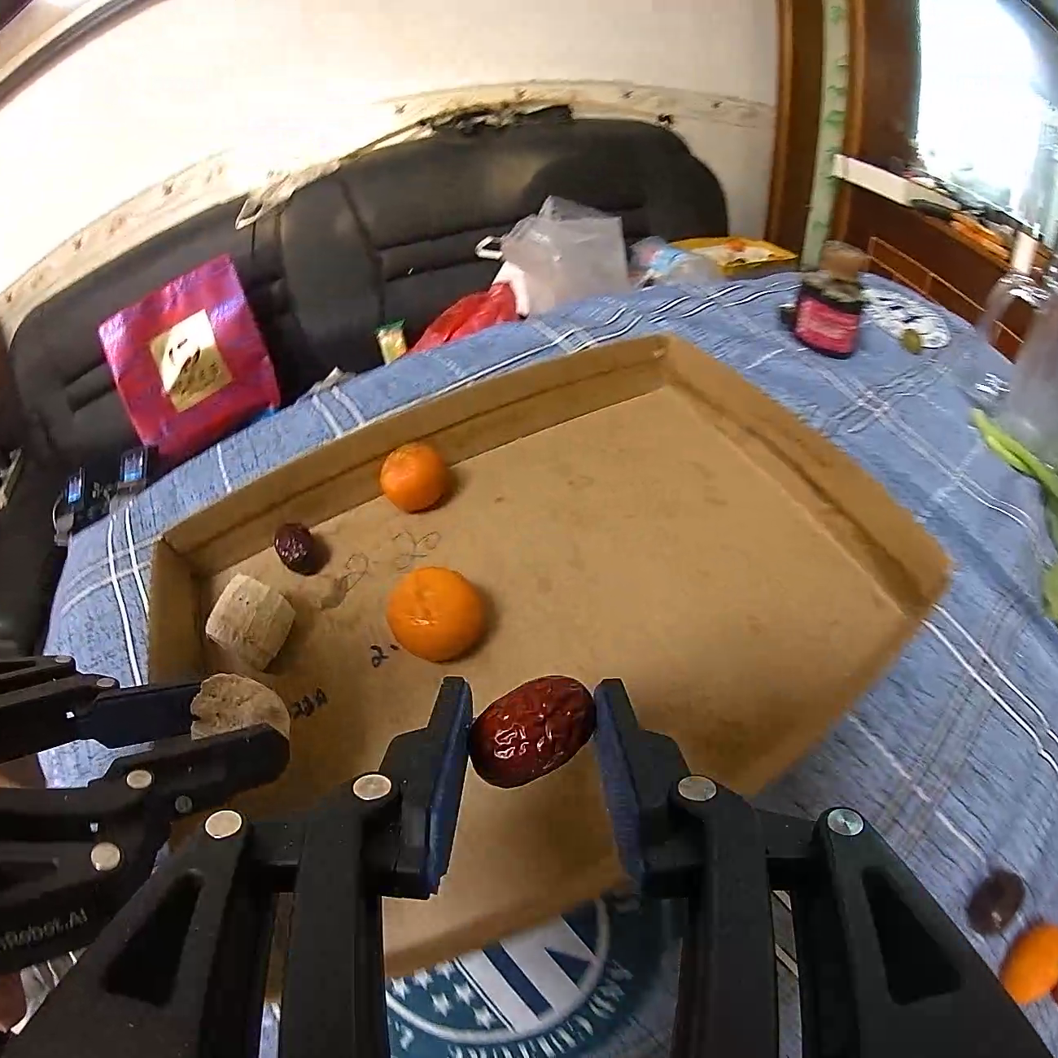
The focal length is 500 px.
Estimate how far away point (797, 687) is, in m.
0.168
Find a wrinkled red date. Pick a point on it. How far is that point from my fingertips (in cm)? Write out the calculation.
Where the fingertips would meet: pixel (531, 699), depth ≈ 12.9 cm
Wrinkled red date: pixel (532, 730), depth ≈ 10.6 cm
Ahead = object depth - fingertip depth = 10.6 - 12.9 = -2.3 cm
Right of the fingertips ≈ 0.0 cm
Down from the fingertips ≈ 0.1 cm
Distance = √(ahead² + right² + down²) = √((-2.3)² + 0.0² + 0.1²) = 2.3 cm
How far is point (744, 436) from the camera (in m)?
0.243
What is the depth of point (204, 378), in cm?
72.9
